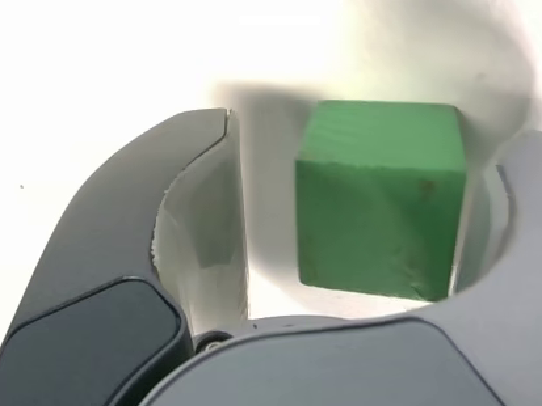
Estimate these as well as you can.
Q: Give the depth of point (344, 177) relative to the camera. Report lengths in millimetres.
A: around 118 mm
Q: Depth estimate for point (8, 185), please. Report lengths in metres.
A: around 0.209 m
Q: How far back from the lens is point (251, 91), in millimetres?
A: around 161 mm
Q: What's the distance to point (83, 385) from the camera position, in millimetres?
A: around 63 mm
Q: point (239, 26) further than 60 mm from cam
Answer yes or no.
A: yes
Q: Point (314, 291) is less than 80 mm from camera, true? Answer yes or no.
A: no
